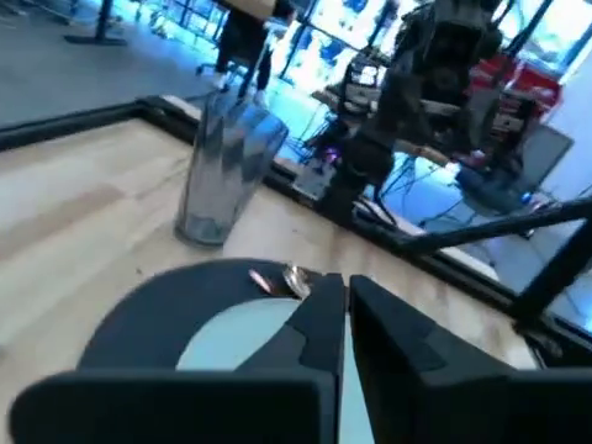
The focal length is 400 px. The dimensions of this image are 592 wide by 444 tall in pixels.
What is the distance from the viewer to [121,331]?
0.32 m

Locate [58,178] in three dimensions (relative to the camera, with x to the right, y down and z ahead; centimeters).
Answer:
(-26.3, -4.8, 45.3)

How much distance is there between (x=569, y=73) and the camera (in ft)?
10.31

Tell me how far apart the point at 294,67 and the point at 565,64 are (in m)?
2.25

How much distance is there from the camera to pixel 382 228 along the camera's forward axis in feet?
2.23

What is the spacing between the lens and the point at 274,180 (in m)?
0.68

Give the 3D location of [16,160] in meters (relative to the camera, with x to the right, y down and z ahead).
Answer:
(-0.303, -0.066, 0.446)

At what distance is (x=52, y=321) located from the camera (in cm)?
30.5

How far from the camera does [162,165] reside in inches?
22.73

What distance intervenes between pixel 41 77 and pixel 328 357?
2963 millimetres

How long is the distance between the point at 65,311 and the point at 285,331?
1.005 ft

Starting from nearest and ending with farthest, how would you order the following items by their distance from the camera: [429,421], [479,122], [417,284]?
[429,421] → [479,122] → [417,284]

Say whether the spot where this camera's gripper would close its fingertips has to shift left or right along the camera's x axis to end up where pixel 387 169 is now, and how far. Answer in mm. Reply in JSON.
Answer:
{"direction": "right", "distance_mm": 129}

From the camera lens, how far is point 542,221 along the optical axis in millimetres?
573

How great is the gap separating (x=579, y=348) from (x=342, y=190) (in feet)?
1.51

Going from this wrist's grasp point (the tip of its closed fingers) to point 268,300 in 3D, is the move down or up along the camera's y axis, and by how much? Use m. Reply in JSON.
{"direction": "down", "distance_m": 0.064}

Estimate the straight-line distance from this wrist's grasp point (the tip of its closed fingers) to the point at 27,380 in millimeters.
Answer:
257

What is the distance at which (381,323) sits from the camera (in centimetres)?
7.5

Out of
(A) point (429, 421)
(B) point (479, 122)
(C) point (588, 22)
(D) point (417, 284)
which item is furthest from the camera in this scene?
(C) point (588, 22)

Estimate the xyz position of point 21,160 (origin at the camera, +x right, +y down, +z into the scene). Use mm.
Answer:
(-300, -67, 449)

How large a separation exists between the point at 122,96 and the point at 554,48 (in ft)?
10.95

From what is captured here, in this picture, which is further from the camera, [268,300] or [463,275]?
[463,275]

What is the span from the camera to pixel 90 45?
10.976ft

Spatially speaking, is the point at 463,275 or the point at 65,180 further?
the point at 463,275

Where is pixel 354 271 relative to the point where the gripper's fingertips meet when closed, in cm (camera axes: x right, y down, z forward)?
(6.8, 5.1, 45.3)

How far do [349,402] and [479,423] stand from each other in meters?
0.34
